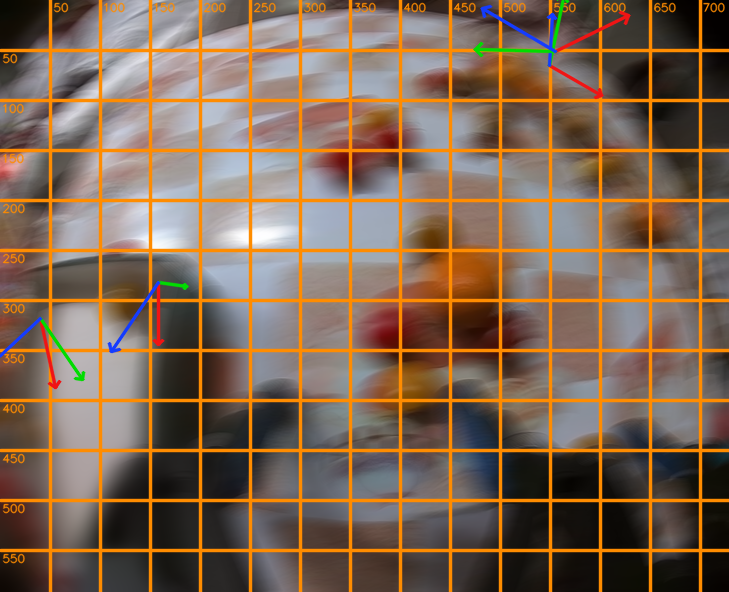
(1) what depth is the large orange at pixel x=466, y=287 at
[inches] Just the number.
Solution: 4.1
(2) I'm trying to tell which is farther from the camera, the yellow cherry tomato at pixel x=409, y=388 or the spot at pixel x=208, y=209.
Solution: spot at pixel x=208, y=209
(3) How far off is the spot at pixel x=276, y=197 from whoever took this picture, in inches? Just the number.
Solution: 5.7
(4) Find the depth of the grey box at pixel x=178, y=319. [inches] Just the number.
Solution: 4.2
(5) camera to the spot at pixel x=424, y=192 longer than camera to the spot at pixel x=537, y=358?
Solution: yes
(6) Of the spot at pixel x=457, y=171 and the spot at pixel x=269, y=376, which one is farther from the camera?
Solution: spot at pixel x=457, y=171
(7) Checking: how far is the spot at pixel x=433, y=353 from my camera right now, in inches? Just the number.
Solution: 5.0
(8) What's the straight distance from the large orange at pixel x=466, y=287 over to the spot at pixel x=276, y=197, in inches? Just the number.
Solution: 4.5
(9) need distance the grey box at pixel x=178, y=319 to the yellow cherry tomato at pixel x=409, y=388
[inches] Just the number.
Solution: 4.2
